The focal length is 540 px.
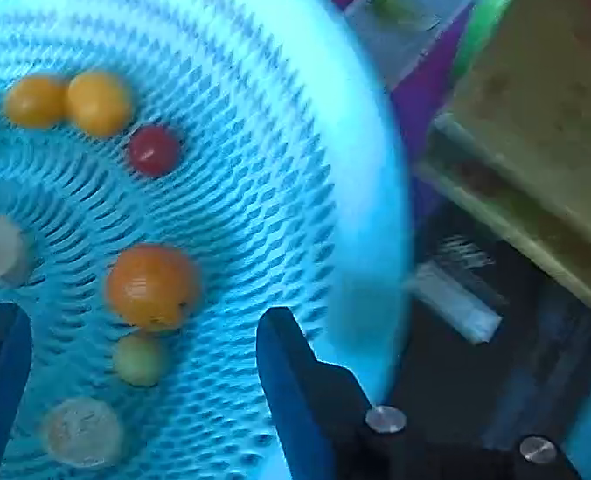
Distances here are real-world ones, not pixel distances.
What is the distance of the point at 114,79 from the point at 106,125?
0.083 feet

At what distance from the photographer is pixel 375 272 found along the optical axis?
0.151 meters

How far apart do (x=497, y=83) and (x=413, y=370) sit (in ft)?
0.339

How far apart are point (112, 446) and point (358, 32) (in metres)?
0.276

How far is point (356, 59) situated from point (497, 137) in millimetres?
55

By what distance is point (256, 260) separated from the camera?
0.774 feet

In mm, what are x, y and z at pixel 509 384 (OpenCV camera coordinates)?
(77, 50, 173)

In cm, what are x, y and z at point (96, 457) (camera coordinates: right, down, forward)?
(-7.4, 8.9, 19.2)

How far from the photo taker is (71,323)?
0.778 feet

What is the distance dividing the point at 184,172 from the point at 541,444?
22.3 centimetres

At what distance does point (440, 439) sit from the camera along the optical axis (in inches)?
6.51

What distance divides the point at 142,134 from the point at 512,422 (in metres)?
0.212

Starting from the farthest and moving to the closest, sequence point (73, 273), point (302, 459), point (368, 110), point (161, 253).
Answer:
point (73, 273), point (161, 253), point (368, 110), point (302, 459)

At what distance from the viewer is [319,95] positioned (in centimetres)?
18.2

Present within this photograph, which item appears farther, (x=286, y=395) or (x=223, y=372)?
(x=223, y=372)

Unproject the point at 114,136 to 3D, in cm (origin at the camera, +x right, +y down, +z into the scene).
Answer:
(-9.7, -5.6, 27.7)

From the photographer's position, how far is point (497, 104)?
17.9 centimetres

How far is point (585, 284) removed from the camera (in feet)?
0.591

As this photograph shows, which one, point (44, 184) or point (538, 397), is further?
point (44, 184)

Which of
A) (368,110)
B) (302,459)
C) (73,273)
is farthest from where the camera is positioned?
(73,273)

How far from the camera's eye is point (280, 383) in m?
0.104

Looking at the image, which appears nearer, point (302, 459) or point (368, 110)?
point (302, 459)

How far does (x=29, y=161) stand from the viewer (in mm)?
267
